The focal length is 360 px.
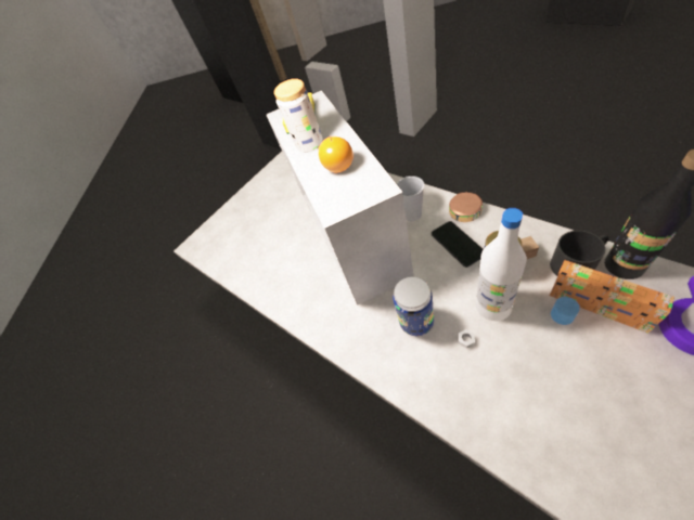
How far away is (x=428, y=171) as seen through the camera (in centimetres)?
209.5

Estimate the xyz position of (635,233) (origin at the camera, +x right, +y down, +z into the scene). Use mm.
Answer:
(551, -51, 678)

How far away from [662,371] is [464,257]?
0.424 meters

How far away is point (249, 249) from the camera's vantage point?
1.079 metres

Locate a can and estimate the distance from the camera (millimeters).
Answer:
(465, 207), 940 millimeters

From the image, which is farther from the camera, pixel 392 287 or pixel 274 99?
pixel 274 99

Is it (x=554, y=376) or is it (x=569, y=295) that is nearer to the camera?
(x=554, y=376)

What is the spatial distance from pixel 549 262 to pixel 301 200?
72.6 centimetres

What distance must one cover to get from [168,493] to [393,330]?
4.004 feet

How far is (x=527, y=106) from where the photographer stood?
88.11 inches

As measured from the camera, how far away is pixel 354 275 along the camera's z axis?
2.584 feet

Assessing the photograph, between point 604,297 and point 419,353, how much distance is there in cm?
37.8

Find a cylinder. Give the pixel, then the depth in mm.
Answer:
(565,310), 719 mm

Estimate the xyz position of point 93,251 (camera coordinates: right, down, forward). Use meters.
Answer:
(-1.686, -0.054, 2.366)

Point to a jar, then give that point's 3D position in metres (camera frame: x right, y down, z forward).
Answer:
[298,115], at (-0.098, -0.293, 0.720)

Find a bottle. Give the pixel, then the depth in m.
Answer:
(653,224), 0.640 m

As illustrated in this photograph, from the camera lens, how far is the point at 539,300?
30.89 inches

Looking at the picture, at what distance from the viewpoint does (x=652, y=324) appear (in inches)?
26.46

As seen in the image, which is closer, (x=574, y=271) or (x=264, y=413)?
(x=574, y=271)

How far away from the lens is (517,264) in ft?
2.052

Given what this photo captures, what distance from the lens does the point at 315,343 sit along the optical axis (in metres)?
0.846
